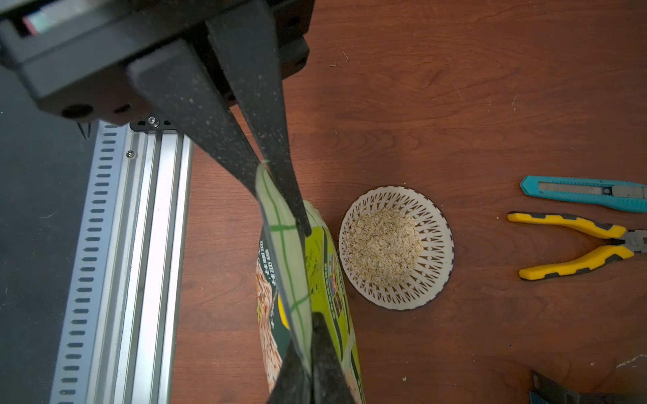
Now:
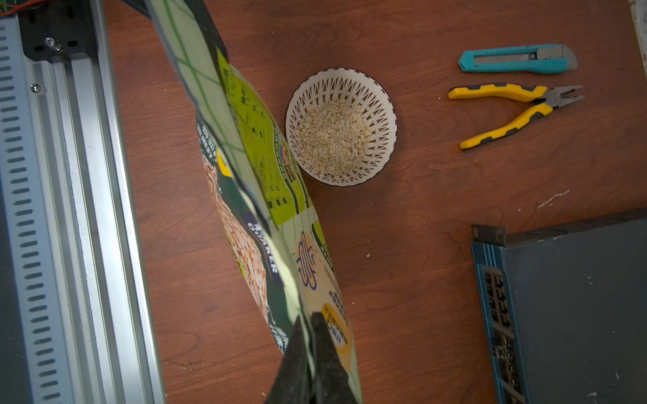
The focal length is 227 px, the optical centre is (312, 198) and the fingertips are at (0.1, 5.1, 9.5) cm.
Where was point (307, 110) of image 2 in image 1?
[360, 214]
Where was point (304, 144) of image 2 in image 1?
[353, 250]
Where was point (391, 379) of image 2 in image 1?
out of view
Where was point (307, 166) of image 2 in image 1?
[353, 275]
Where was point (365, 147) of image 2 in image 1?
[415, 261]
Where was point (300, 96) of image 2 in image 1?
[356, 205]
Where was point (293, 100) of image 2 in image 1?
[350, 209]
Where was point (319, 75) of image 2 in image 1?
[378, 189]
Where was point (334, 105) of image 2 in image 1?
[387, 213]
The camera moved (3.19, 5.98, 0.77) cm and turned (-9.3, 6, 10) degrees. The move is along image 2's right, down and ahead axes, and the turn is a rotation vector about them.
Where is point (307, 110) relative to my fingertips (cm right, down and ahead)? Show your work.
Same point in image 1: (360, 214)
Lens distortion: small, but non-square pixels can throw off triangulation
Depth by eye ≈ 25.9 cm
Right of the camera ≈ -0.5 cm
Down from the camera ≈ -9.4 cm
Offset = (right, down, depth) - fingertips = (-0.5, -9.4, 25.9) - (0.1, 5.1, 9.5) = (-0.6, -14.5, 16.4) cm
Between the fingers? no
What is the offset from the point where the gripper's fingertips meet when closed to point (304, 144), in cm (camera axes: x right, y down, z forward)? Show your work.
Same point in image 1: (353, 250)
Lens distortion: small, but non-square pixels can throw off triangulation
Depth by eye ≈ 25.5 cm
Right of the camera ≈ -0.8 cm
Down from the camera ≈ -5.6 cm
Offset = (right, down, depth) - fingertips = (-0.8, -5.6, 25.5) - (0.1, 5.1, 9.5) = (-0.9, -10.7, 16.0) cm
Between the fingers? no
